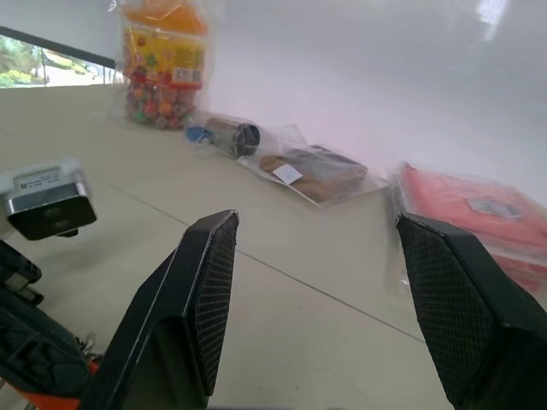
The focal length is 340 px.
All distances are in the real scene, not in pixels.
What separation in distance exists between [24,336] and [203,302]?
112 mm

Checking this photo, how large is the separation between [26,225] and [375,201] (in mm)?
471

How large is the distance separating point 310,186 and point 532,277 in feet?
0.947

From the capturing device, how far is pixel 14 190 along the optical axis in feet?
0.542

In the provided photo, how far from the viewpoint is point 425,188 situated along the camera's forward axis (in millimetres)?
469

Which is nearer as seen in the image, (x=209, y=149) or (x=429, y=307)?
(x=429, y=307)

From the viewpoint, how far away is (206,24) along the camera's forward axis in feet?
1.868

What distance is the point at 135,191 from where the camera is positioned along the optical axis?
0.398 metres

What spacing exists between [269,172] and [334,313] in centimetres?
27.0

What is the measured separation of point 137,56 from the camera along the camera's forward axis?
1.830ft

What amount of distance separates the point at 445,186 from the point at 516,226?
0.354 ft

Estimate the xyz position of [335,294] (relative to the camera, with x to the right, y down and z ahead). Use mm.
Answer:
(60, 85, 320)

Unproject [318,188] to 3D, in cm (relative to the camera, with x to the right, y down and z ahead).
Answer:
(6.7, -2.5, 49.0)

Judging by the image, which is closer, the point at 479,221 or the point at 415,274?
the point at 415,274

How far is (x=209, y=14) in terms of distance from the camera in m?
0.569

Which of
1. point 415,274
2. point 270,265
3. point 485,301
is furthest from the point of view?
point 270,265

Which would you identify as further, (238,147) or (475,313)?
(238,147)

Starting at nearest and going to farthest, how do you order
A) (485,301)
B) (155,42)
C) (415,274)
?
(485,301) → (415,274) → (155,42)

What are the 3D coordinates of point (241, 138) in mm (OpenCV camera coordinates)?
(-52, -112, 565)

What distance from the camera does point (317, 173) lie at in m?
0.524

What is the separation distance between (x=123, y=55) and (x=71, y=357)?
57.4 centimetres

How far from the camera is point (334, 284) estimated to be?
33.4 centimetres

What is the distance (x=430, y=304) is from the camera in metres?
0.079
